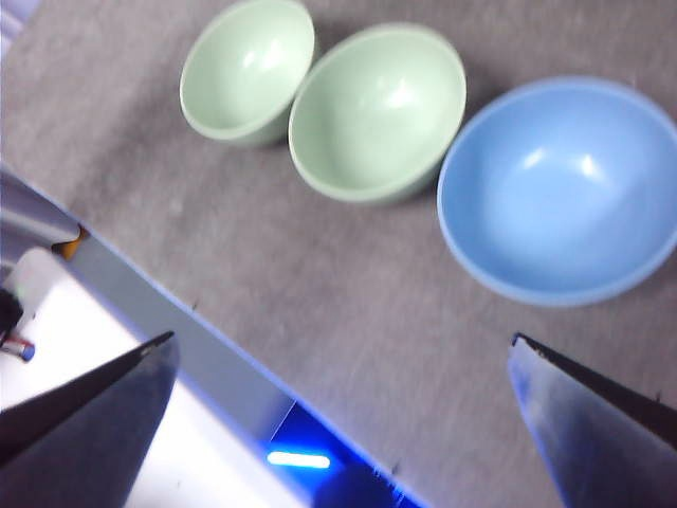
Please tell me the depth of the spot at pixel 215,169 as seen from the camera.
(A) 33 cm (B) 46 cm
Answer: B
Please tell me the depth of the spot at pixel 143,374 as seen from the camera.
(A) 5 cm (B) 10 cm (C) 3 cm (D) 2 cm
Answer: B
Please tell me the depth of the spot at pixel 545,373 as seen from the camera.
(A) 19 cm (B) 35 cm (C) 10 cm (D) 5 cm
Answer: C
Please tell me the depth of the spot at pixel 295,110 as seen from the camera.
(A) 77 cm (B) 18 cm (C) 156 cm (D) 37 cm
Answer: D
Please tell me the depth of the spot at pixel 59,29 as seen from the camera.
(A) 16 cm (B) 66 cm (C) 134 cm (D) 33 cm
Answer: B
